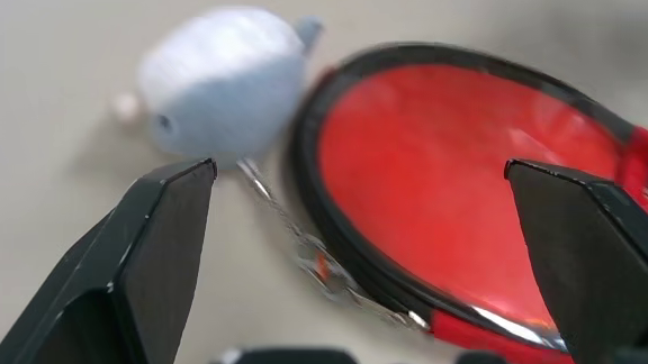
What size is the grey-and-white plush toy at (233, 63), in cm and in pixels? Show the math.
Physical span ≈ 8.1 cm
Endpoints: (173, 153), (268, 12)
Span in pixels = sqrt((268 - 173)^2 + (153 - 12)^2) = 170 px
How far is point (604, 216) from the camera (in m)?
0.071
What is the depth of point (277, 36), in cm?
21.1
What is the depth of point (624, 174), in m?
0.216
